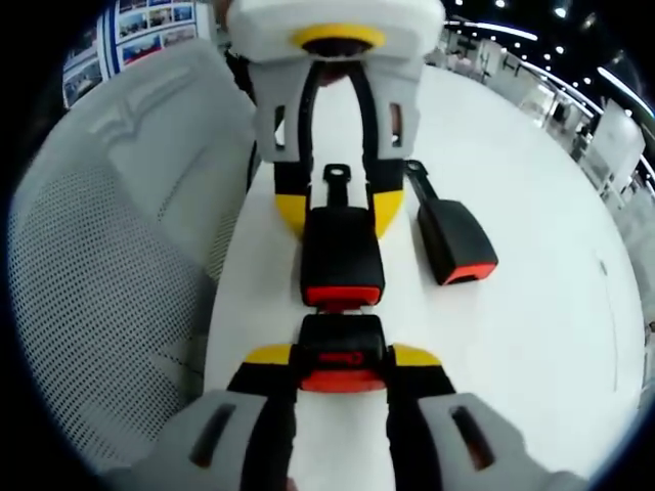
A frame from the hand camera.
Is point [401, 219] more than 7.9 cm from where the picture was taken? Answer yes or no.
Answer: yes
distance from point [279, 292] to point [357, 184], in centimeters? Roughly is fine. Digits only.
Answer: 13
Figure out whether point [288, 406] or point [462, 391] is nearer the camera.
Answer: point [288, 406]
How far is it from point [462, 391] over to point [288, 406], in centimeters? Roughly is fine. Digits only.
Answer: 12
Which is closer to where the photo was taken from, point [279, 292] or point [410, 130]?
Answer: point [410, 130]
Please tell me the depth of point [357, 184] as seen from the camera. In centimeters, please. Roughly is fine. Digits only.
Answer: 21
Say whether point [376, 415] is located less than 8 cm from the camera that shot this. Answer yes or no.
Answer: no
